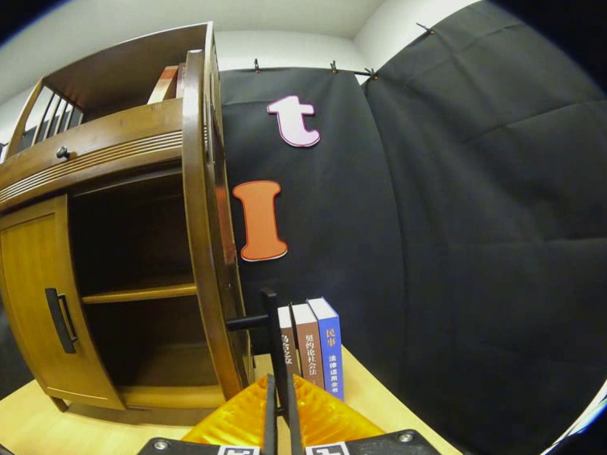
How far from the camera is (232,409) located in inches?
3.22

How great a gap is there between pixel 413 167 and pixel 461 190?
250 millimetres

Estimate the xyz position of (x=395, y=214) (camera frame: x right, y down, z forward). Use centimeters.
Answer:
(38.6, -6.9, 102.6)

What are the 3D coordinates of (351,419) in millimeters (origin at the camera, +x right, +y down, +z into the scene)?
(23, 84, 74)

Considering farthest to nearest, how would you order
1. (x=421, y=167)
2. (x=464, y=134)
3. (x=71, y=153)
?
(x=421, y=167) → (x=464, y=134) → (x=71, y=153)

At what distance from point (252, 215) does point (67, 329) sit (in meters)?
0.74

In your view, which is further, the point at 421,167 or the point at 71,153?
the point at 421,167

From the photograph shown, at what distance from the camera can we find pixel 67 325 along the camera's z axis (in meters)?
0.30

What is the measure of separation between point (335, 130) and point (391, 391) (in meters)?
1.36

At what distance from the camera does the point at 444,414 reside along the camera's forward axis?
633 mm

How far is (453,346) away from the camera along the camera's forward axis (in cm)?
72.5

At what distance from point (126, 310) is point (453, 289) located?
116.2 centimetres

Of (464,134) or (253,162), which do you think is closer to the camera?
(464,134)

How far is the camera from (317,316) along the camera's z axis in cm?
48.7

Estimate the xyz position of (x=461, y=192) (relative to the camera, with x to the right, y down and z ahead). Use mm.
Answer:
(538, -148, 749)

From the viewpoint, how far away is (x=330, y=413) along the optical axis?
0.08m

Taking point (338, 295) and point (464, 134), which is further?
point (338, 295)

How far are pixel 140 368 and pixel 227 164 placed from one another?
87.5 centimetres

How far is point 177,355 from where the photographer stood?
2.160 feet

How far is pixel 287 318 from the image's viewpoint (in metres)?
0.51

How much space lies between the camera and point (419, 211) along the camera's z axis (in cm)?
93.7

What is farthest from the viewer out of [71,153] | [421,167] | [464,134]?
[421,167]

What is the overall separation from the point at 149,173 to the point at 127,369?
0.64m
